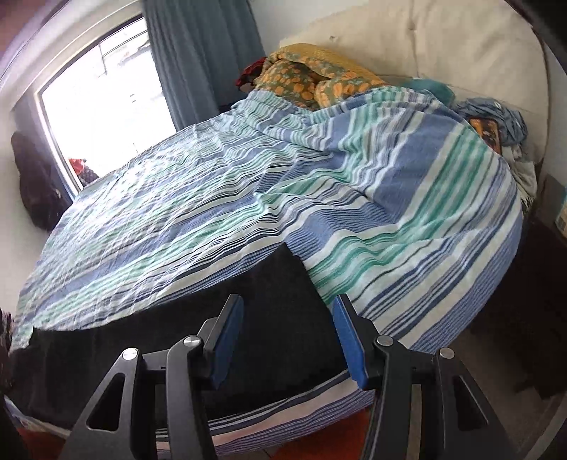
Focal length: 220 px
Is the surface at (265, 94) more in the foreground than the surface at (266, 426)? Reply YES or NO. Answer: NO.
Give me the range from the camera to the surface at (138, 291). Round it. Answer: Approximately 11 in.
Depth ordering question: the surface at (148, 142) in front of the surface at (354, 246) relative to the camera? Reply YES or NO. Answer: NO.
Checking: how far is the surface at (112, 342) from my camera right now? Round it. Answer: Approximately 8 in.
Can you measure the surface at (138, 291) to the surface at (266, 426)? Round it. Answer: Approximately 11 in.
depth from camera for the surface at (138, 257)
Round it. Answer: Approximately 15 in.
